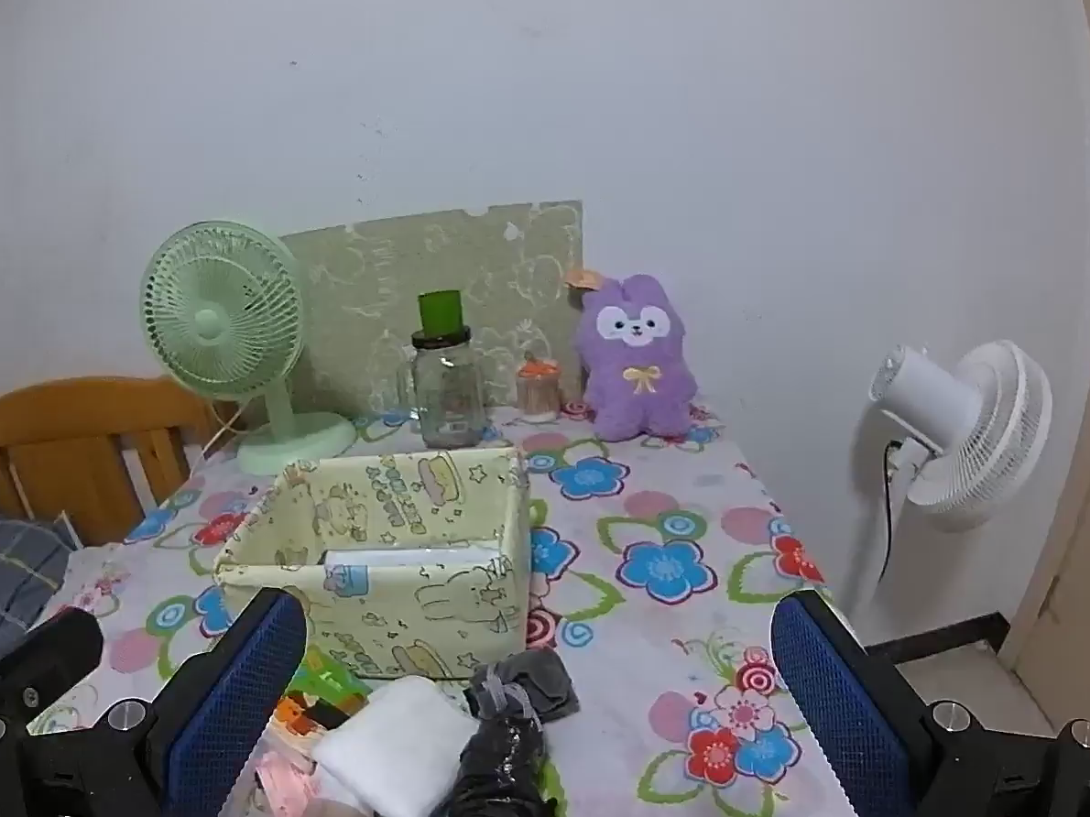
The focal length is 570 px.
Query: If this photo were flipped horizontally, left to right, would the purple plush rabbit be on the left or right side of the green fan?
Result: Left
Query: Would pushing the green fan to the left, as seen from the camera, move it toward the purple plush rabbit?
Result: No
